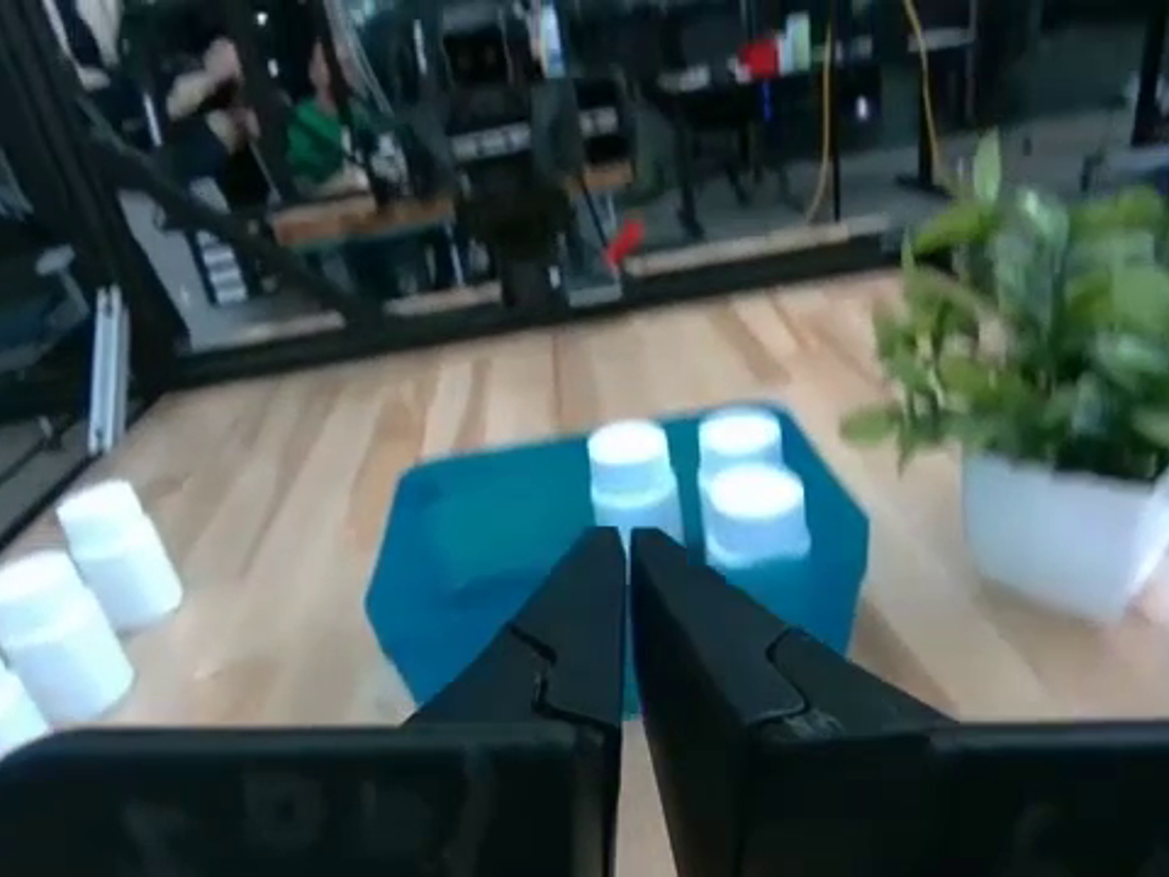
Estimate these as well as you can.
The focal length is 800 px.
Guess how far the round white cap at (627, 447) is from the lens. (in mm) 364 millimetres
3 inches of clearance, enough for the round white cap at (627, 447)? Yes
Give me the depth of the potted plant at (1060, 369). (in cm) 27.8 centimetres
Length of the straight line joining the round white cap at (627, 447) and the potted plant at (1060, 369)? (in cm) 17.2 centimetres
